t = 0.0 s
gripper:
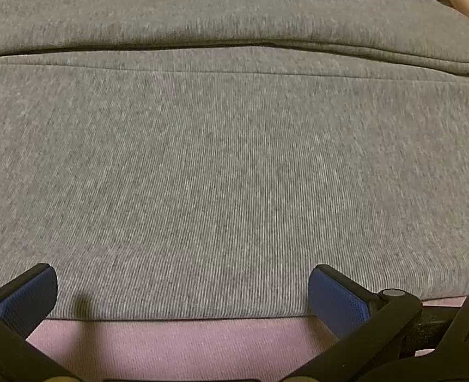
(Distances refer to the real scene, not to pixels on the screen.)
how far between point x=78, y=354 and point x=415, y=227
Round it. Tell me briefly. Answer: The real-world distance between point x=78, y=354 and point x=415, y=227 is approximately 17cm.
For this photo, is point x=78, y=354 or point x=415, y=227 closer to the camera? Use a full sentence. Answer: Of point x=78, y=354 and point x=415, y=227, the camera is closer to point x=78, y=354.
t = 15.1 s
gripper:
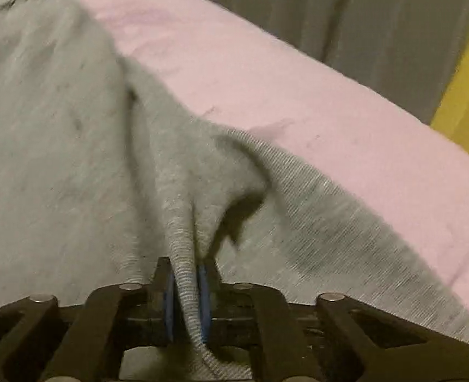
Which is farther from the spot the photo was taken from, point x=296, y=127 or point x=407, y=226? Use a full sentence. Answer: In this photo, of point x=296, y=127 and point x=407, y=226, the more distant one is point x=296, y=127.
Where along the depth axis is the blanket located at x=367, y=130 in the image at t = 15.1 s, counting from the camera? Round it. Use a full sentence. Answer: The blanket located at x=367, y=130 in the image at t = 15.1 s lies at roughly 29cm from the camera.
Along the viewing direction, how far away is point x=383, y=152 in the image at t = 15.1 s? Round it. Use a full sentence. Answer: The camera is separated from point x=383, y=152 in the image at t = 15.1 s by 27cm.
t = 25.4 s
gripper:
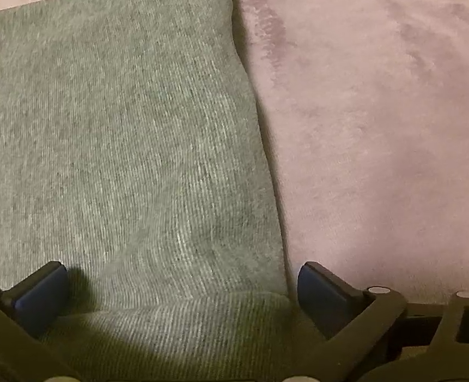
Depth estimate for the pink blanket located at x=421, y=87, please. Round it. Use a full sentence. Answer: In camera coordinates, the pink blanket located at x=421, y=87 has a depth of 20cm.
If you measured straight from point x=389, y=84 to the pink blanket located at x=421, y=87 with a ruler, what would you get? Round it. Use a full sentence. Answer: The 3D distance between point x=389, y=84 and the pink blanket located at x=421, y=87 comes to 2cm.
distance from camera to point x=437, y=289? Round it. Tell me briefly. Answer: The range from the camera to point x=437, y=289 is 15cm.
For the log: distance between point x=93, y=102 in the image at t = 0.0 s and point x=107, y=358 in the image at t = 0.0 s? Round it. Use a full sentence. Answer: Point x=93, y=102 in the image at t = 0.0 s and point x=107, y=358 in the image at t = 0.0 s are 14cm apart.
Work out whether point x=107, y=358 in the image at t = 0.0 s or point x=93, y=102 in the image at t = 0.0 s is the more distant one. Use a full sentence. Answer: Of point x=107, y=358 in the image at t = 0.0 s and point x=93, y=102 in the image at t = 0.0 s, the more remote from the camera is point x=93, y=102 in the image at t = 0.0 s.
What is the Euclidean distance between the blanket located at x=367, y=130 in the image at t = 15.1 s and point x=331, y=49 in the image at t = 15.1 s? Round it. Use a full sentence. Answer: From the blanket located at x=367, y=130 in the image at t = 15.1 s to point x=331, y=49 in the image at t = 15.1 s it is 77cm.
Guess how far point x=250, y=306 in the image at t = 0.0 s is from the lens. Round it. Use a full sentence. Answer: From where the picture was taken, point x=250, y=306 in the image at t = 0.0 s is about 16cm away.
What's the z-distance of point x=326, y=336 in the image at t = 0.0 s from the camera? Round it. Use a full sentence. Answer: Point x=326, y=336 in the image at t = 0.0 s has a depth from the camera of 15cm.
